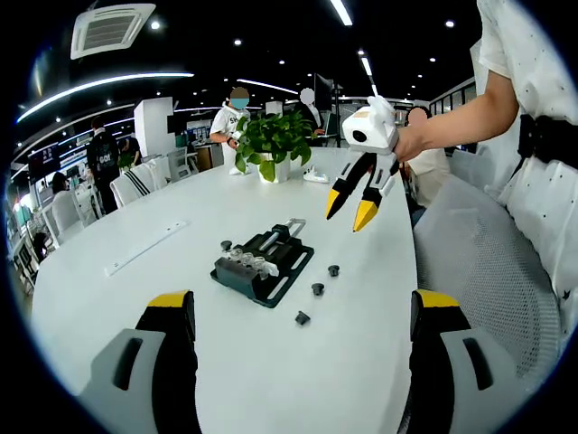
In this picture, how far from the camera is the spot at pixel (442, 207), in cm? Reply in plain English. 31.9cm.
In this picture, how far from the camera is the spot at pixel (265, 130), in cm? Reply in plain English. 68.8cm.
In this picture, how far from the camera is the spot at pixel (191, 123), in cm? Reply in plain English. 493.0cm.
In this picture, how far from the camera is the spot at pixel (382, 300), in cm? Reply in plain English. 24.3cm.
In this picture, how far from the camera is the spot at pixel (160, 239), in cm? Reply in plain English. 41.8cm.
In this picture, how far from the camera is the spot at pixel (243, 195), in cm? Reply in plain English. 68.2cm.
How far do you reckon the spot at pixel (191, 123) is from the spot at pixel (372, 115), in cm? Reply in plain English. About 648.8cm.
